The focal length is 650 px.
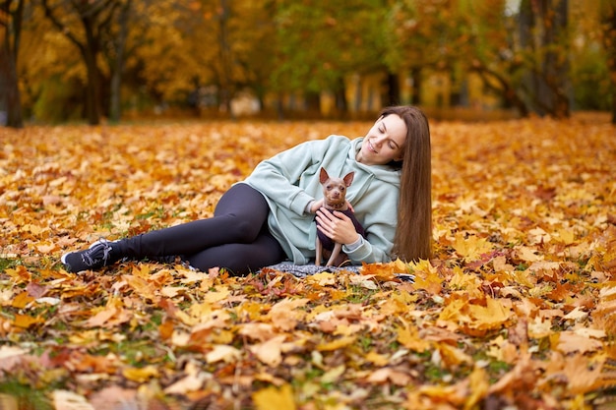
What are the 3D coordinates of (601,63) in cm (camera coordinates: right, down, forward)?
(784, -378, 1736)

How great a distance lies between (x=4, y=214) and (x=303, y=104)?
4099 cm

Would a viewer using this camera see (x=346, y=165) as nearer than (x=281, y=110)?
Yes

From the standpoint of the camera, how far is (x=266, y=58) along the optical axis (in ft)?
97.7

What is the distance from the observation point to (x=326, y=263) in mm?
4129

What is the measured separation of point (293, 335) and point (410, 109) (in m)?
1.83

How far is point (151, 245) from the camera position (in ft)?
12.3

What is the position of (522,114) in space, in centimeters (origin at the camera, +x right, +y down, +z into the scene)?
(670, -283, 2036)

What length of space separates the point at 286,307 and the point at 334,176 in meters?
1.28

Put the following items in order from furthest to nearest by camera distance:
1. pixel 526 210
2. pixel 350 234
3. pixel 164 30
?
pixel 164 30, pixel 526 210, pixel 350 234

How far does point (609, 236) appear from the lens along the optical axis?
4.93 meters

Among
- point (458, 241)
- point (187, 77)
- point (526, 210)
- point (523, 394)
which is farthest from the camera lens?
point (187, 77)

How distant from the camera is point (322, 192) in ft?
13.7

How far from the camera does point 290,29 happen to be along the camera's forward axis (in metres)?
26.0

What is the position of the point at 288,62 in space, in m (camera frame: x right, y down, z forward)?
(-0.80, -5.97, 27.22)

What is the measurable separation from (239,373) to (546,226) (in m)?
3.70

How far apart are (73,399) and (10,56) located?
12867 millimetres

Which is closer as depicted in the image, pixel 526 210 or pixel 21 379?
pixel 21 379

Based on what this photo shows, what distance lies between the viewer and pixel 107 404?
2230 mm

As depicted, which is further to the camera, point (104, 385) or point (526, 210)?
point (526, 210)

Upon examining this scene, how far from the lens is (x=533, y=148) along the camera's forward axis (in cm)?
1068

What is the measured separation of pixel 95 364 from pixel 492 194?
518 centimetres

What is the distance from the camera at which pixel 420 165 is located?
3982 mm
